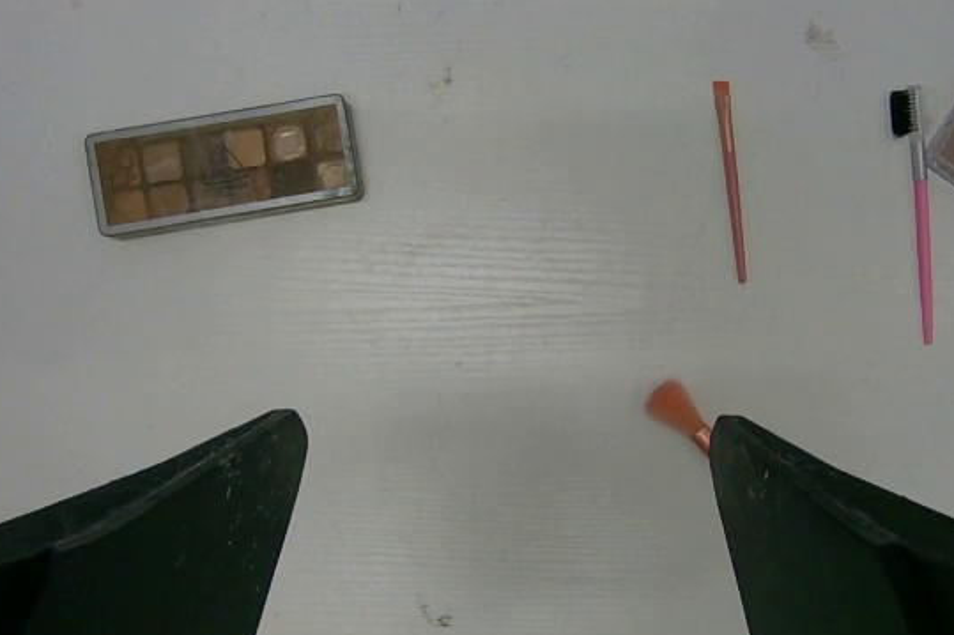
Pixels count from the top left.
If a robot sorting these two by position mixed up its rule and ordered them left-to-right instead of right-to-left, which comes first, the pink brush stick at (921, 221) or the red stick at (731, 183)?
The red stick.

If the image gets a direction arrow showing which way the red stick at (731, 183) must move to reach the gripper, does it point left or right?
Left.

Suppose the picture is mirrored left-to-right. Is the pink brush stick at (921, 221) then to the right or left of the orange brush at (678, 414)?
Left.

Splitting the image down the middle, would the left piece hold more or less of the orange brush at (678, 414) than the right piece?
Less.

